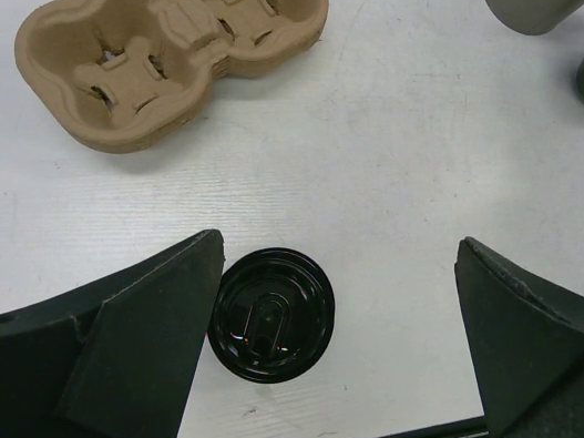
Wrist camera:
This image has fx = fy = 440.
**From the camera's view, which side of the black lid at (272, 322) should I push, right or left, to slide it away from the brown pulp cup carrier?
1. left 2. right**
1

**Would a leftward swipe starting at the black lid, as seen by the camera, head toward the brown pulp cup carrier?
1. yes 2. no**
1

